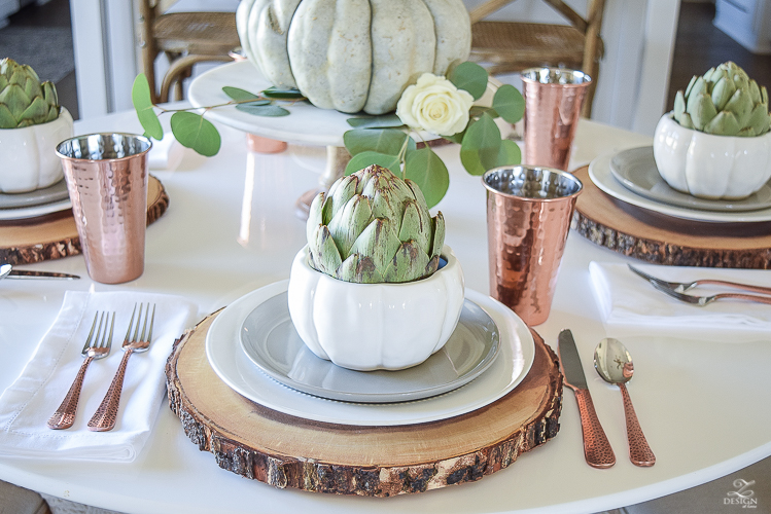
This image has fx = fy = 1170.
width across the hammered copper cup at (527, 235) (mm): 77
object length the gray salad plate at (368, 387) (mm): 206
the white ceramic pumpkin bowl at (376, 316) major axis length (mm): 137
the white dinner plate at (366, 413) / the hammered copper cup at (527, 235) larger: white dinner plate
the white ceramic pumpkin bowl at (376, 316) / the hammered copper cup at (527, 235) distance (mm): 242
